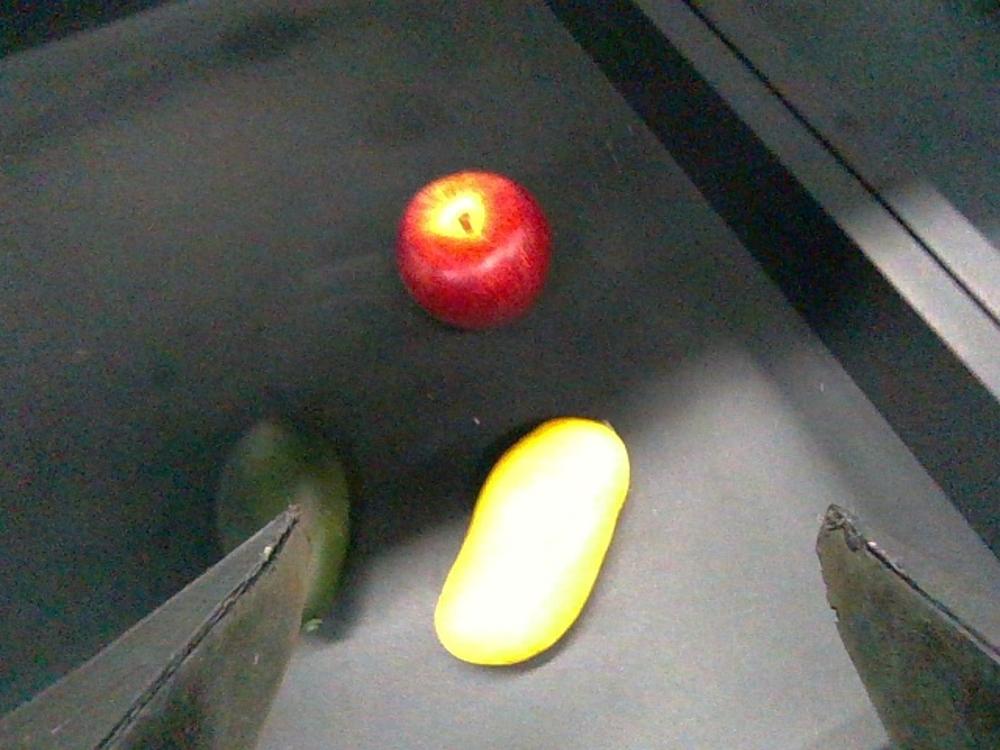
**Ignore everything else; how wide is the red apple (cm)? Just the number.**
7.9

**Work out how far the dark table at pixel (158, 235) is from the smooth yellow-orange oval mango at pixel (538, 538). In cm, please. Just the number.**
31.3

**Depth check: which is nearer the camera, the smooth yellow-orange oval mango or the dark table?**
smooth yellow-orange oval mango

